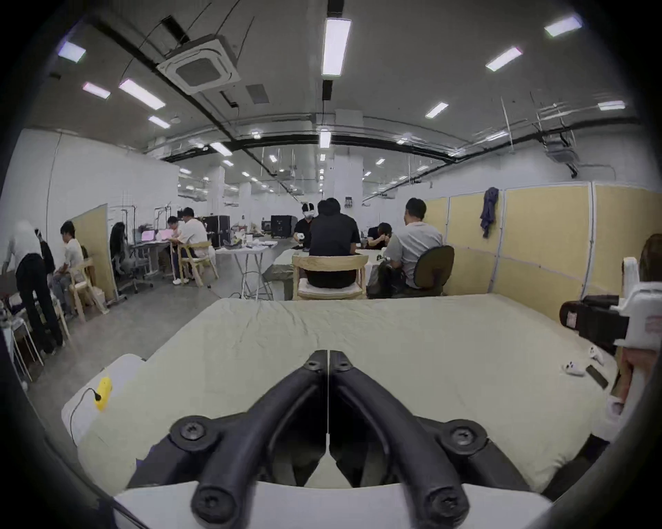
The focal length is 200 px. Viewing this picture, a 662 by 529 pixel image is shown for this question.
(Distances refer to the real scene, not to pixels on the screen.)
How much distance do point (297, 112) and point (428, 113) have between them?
4632 mm

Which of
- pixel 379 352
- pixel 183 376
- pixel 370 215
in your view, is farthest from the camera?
pixel 370 215

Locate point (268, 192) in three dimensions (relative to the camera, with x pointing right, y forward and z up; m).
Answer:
(-2.701, 7.771, 3.140)

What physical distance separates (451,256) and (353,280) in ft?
2.816

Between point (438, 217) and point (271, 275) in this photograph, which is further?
point (438, 217)

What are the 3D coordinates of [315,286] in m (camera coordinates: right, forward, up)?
(-0.116, 1.435, -0.155)

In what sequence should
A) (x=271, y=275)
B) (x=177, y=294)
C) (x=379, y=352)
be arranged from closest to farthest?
(x=379, y=352) → (x=271, y=275) → (x=177, y=294)

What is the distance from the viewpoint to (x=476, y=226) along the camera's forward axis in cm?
178.4

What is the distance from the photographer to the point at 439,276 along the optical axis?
58.49 inches

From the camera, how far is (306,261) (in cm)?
122.6

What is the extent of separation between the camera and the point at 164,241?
2.454 meters

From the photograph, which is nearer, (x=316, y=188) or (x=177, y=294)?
(x=177, y=294)

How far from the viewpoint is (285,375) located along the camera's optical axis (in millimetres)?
518

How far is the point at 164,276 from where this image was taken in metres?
2.965

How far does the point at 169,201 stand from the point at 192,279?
3512 millimetres

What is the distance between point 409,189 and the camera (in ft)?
11.583

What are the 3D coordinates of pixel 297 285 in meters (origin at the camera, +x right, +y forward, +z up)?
(-0.251, 1.411, -0.146)

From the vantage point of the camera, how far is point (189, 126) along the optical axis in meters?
4.714

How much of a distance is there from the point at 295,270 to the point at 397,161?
312.12 inches

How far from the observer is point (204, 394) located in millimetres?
389

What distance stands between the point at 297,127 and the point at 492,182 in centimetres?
687.9

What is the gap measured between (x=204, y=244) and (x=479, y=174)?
851.4 centimetres

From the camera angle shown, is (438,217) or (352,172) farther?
(352,172)
